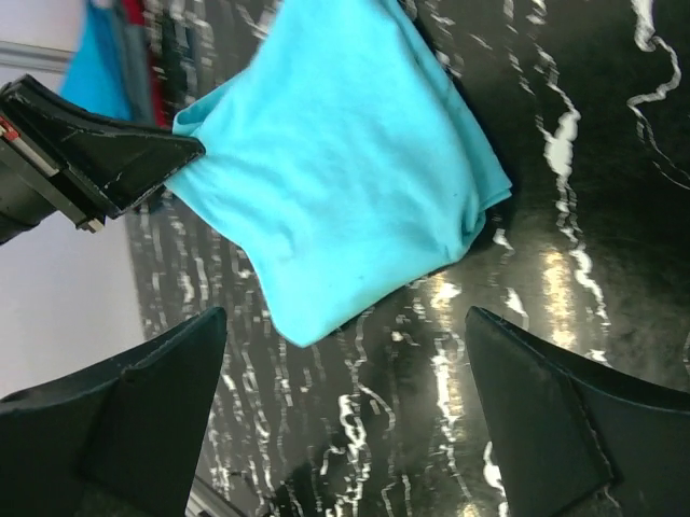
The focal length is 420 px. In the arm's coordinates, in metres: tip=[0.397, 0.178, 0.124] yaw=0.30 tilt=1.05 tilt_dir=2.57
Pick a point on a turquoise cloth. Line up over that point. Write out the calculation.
Turquoise cloth: at (350, 171)
Going straight down, the gripper lands at: (505, 277)
Error right in the image ≈ -0.086 m
Error up in the image ≈ 0.058 m
Image right, in the arm's axes = (cos(yaw), sin(yaw)) = (cos(0.30), sin(0.30)) = (0.955, 0.296)
Image up, in the arm's axes = (-sin(yaw), cos(yaw)) = (-0.296, 0.955)
Move = error right * image right + error up * image up = -0.086 * (0.955, 0.296) + 0.058 * (-0.296, 0.955) = (-0.099, 0.030) m
Goal = tip + move = (0.397, 0.178) + (-0.099, 0.030) = (0.298, 0.208) m
Length of the move = sqrt((-0.099)^2 + 0.030^2) = 0.103 m
Lined up already (within 0.02 m)? 0.103 >= 0.02, so no
